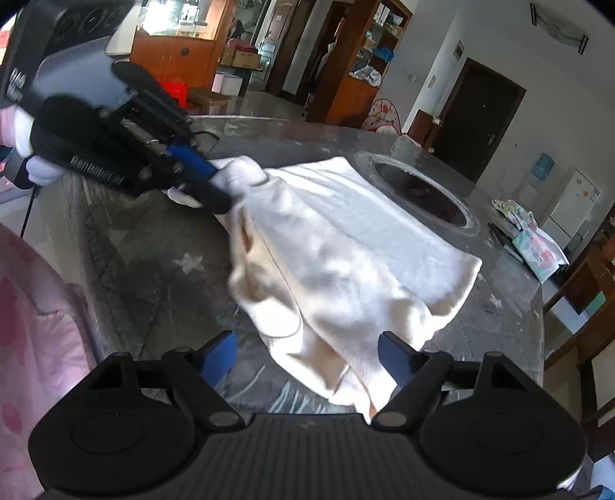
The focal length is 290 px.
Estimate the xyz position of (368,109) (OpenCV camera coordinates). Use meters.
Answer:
(0.867, -2.212, 3.538)

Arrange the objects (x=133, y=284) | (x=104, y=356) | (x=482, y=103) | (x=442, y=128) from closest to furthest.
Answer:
(x=104, y=356) → (x=133, y=284) → (x=482, y=103) → (x=442, y=128)

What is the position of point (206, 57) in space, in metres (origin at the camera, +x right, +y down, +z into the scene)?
(-0.776, -1.610, 1.675)

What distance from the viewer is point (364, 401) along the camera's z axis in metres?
0.151

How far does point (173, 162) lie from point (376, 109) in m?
4.101

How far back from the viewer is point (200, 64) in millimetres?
1678

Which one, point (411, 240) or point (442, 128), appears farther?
point (442, 128)

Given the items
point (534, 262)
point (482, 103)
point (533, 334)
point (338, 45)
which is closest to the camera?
point (533, 334)

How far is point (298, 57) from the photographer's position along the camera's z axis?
12.769 ft

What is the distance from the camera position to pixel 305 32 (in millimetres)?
3626

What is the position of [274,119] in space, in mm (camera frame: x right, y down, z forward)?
(-76, -338, 596)

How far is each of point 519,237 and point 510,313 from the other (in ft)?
0.945

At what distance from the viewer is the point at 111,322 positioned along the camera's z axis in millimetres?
147

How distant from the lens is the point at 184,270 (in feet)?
0.656

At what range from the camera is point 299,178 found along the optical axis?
13.94 inches

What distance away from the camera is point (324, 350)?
0.575ft

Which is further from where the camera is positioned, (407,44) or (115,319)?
(407,44)

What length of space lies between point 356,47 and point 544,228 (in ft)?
10.906

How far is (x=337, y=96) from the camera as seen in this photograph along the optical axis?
305.8 centimetres

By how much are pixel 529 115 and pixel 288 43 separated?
13.207 feet

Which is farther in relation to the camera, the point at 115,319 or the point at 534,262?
the point at 534,262

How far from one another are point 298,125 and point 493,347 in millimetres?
601

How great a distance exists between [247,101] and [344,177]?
3898mm
